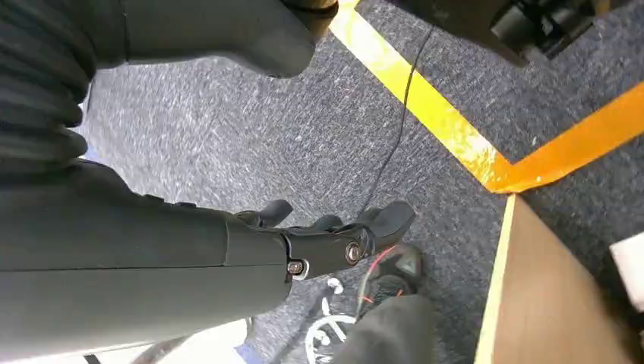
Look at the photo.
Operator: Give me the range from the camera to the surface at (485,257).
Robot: It's roughly 29.8 inches from the lens.
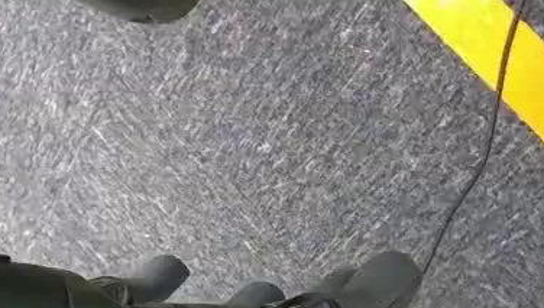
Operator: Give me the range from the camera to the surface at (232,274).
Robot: It's roughly 39.2 inches from the lens.
